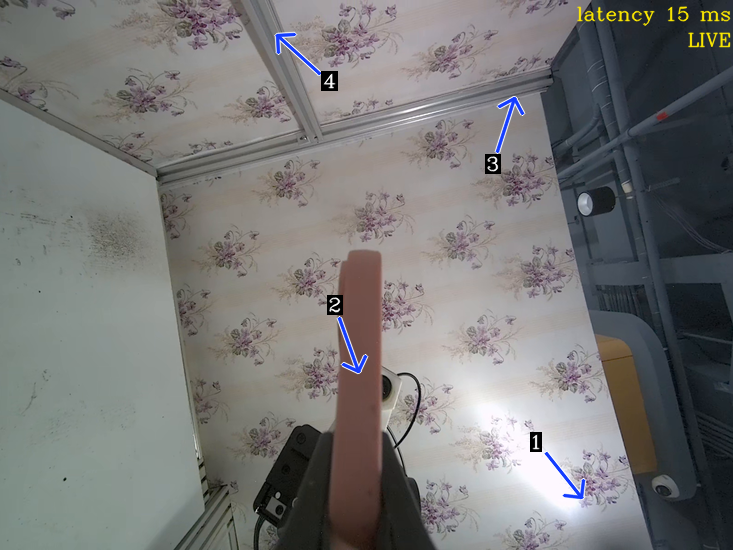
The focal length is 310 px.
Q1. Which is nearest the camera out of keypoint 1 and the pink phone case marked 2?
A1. The pink phone case marked 2

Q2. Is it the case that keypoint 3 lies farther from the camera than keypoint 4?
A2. Yes

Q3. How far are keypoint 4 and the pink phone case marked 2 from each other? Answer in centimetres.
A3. Approximately 49.5cm

